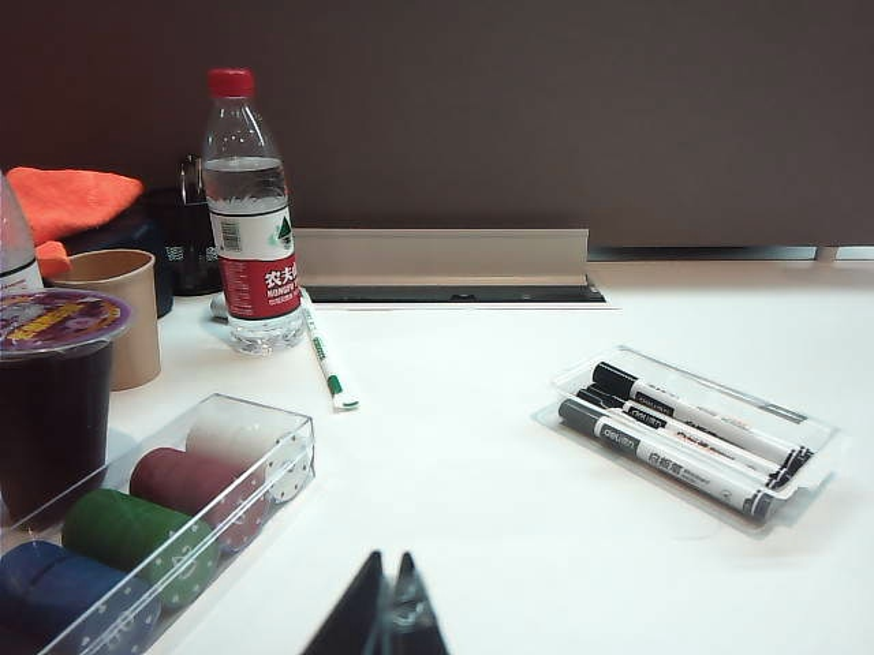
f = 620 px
Tell me the gap between the fingertips and the white-green pen. Use millimeters. Answer: About 428 millimeters
Tell me the gap between the fingertips and the dark cup. Use millimeters. Answer: About 289 millimeters
Tell me the gap between the fingertips and the box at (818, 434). Use millimeters. Answer: About 373 millimeters
Tell me the gap between the fingertips and the markers. Use millimeters. Answer: About 344 millimeters
